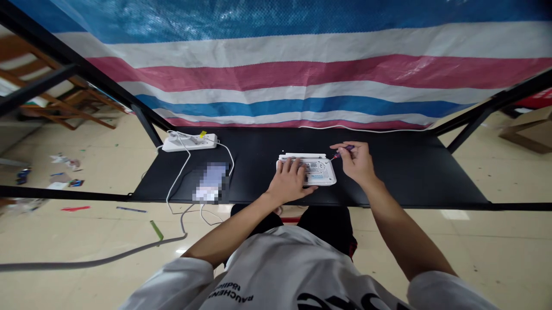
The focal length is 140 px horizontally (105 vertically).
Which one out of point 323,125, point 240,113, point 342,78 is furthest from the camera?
point 323,125

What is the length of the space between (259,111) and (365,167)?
395 millimetres

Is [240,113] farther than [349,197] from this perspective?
Yes

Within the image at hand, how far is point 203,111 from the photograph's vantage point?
18.45 inches

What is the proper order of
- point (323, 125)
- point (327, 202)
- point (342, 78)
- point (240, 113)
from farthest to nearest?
point (323, 125), point (240, 113), point (327, 202), point (342, 78)

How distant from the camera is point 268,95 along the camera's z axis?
1.317 ft

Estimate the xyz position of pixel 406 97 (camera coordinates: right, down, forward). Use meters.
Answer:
(0.352, -0.211, 0.380)

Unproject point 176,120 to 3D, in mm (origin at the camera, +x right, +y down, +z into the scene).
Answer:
(-456, -208, 610)

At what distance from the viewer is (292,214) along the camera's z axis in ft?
3.366

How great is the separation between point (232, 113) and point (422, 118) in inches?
26.69

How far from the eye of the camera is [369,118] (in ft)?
1.674

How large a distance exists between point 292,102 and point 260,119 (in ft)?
0.487

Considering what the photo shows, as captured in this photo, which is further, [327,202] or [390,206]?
[327,202]

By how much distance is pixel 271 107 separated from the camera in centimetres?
46.1

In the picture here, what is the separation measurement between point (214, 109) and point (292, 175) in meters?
0.388

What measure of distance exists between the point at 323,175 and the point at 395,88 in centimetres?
36.6

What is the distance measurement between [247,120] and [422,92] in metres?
0.529

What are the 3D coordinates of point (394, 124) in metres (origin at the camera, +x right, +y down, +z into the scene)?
(0.461, -0.163, 0.548)

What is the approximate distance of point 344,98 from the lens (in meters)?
0.431

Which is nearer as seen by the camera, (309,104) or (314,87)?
(314,87)

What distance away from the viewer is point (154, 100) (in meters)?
0.497

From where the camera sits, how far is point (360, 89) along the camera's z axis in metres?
0.387

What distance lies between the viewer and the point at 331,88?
15.28 inches
